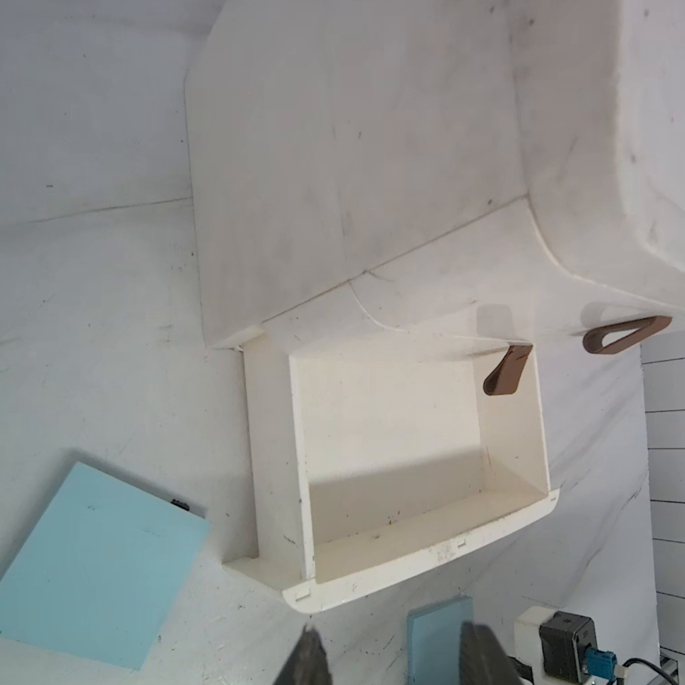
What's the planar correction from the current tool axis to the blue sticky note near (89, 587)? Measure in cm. 15.0 to the left and 10.1 down
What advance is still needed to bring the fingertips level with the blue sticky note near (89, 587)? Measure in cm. 10.1
